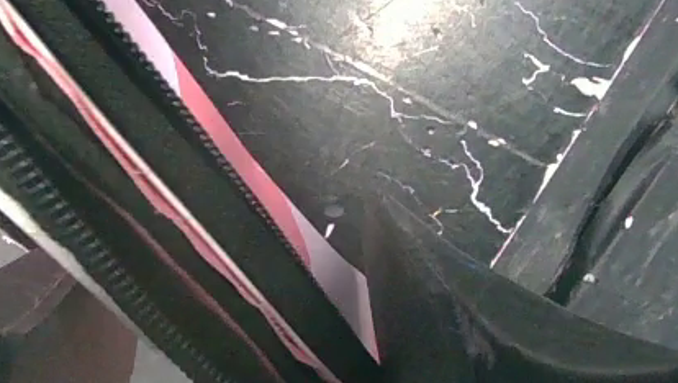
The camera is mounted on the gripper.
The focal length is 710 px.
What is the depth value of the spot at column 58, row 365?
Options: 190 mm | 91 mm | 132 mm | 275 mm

91 mm

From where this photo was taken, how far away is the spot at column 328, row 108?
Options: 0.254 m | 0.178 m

0.254 m

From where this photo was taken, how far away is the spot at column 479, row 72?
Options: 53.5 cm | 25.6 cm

25.6 cm

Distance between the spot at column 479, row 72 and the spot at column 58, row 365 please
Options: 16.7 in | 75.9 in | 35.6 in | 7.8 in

7.8 in

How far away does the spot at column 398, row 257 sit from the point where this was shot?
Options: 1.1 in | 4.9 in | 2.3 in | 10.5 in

4.9 in

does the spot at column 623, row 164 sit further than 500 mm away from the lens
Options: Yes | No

No

